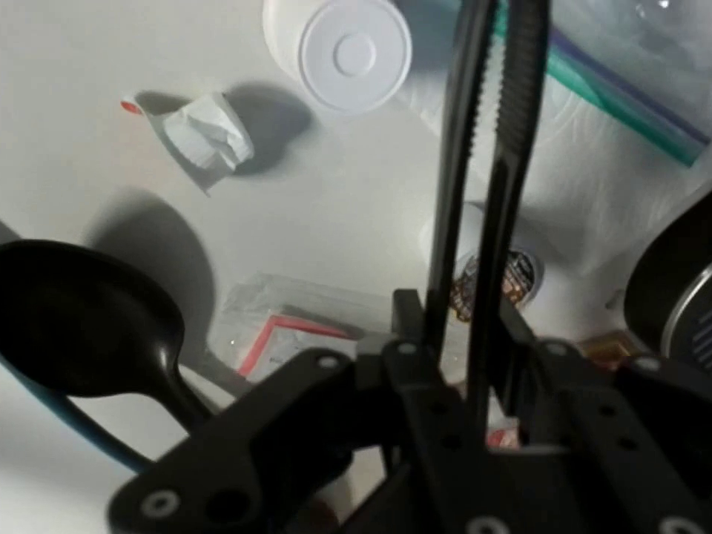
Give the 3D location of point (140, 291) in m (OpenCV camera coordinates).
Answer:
(-0.092, 0.011, 0.231)

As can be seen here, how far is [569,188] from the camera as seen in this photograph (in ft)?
0.897

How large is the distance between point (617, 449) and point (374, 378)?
52 mm

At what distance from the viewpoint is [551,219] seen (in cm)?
28.3

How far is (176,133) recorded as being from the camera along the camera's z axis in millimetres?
189

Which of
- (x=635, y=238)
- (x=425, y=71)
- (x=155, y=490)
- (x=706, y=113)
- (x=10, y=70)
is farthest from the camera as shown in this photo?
(x=635, y=238)

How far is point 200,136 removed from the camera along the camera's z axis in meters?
0.191

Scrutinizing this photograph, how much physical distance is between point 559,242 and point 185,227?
0.193 m

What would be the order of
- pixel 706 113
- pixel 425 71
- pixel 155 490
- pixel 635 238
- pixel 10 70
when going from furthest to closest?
pixel 635 238, pixel 706 113, pixel 425 71, pixel 10 70, pixel 155 490

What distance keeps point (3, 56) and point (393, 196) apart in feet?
0.527

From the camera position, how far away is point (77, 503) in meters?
0.327

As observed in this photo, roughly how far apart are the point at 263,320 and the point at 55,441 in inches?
5.33

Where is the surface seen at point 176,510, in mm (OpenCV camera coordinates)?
(-27, 36, 80)

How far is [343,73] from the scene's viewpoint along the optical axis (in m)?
0.196

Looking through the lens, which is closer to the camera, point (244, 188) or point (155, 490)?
point (155, 490)

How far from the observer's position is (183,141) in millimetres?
190

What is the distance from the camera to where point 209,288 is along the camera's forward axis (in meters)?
0.262

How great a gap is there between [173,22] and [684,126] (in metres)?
0.223

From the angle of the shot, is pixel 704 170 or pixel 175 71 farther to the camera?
pixel 704 170

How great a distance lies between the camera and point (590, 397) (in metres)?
0.102

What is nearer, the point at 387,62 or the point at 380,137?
the point at 387,62

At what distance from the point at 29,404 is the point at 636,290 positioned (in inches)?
13.26

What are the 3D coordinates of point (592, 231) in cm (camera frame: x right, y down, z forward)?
(12.7, -1.9, 29.3)
